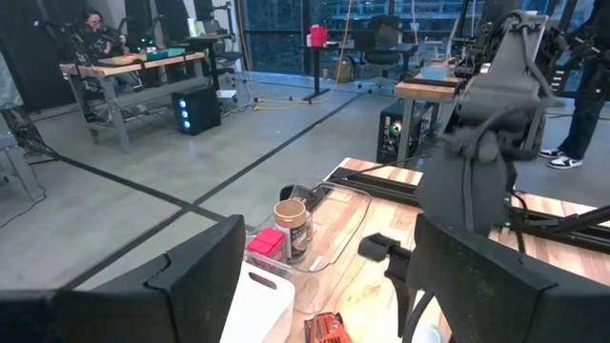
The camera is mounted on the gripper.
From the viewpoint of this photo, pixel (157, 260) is 0.07 m away.
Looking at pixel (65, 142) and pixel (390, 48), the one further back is pixel (390, 48).
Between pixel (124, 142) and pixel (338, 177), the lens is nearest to pixel (338, 177).
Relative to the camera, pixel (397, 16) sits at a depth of 4.34 m.
